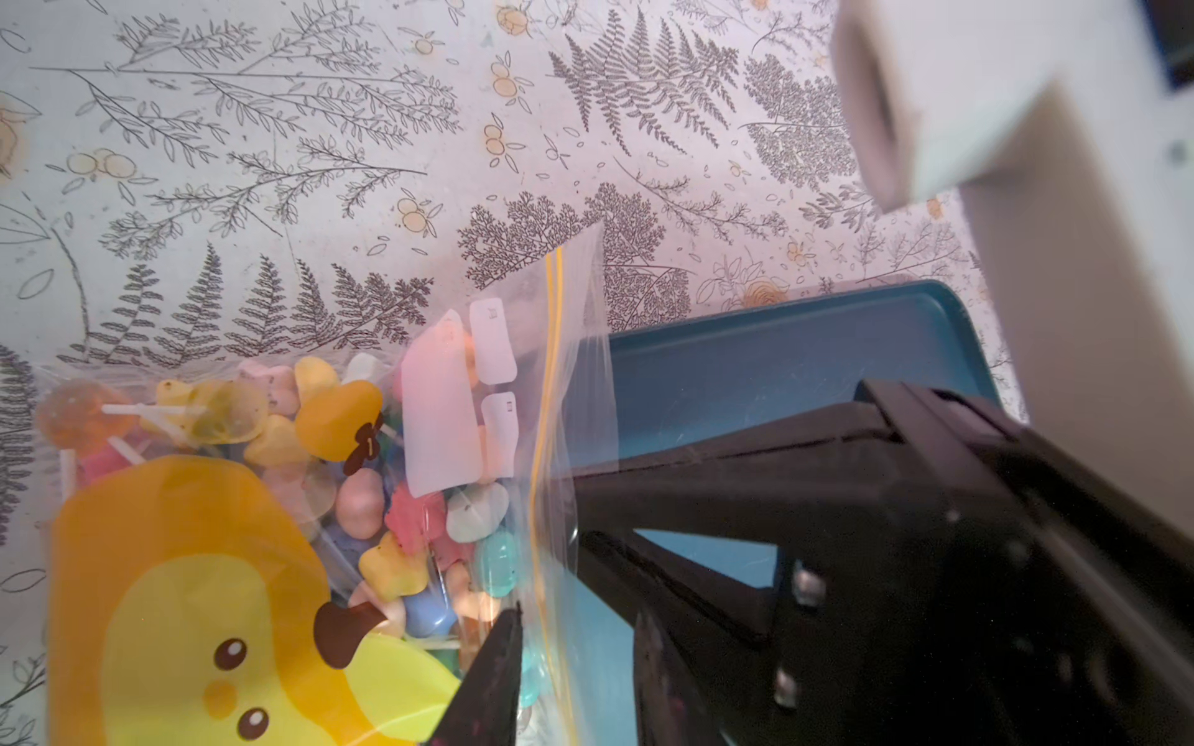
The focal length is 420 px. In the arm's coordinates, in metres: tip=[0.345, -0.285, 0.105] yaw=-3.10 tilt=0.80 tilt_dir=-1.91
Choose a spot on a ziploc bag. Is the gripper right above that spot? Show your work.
Ziploc bag: pixel (304, 519)
Spot straight below the gripper: (505, 569)
Gap right in the image ≈ -0.068 m
Gap up in the image ≈ 0.021 m
Image right, in the arm's axes = (cos(yaw), sin(yaw)) = (cos(-3.10), sin(-3.10)) = (-0.999, -0.042)
Image up, in the arm's axes = (-sin(yaw), cos(yaw)) = (0.042, -0.999)
Move = gap right × image right + gap up × image up = -0.068 × (-0.999, -0.042) + 0.021 × (0.042, -0.999) = (0.069, -0.018) m
Goal = tip + move = (0.345, -0.285) + (0.069, -0.018) = (0.414, -0.303) m
Distance to move = √(0.069² + (-0.018)²) = 0.071 m
Lined up (within 0.02 m)? 0.071 ≥ 0.02, so no
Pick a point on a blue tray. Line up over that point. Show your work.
Blue tray: pixel (711, 377)
Spot straight below the gripper: (505, 569)
Gap right in the image ≈ 0.108 m
Gap up in the image ≈ 0.088 m
Image right, in the arm's axes = (cos(yaw), sin(yaw)) = (cos(-3.10), sin(-3.10)) = (-0.999, -0.042)
Image up, in the arm's axes = (-sin(yaw), cos(yaw)) = (0.042, -0.999)
Move = gap right × image right + gap up × image up = 0.108 × (-0.999, -0.042) + 0.088 × (0.042, -0.999) = (-0.104, -0.092) m
Goal = tip + move = (0.345, -0.285) + (-0.104, -0.092) = (0.241, -0.377) m
Distance to move = √((-0.104)² + (-0.092)²) = 0.139 m
Lined up before moving (within 0.02 m)? 0.139 ≥ 0.02, so no
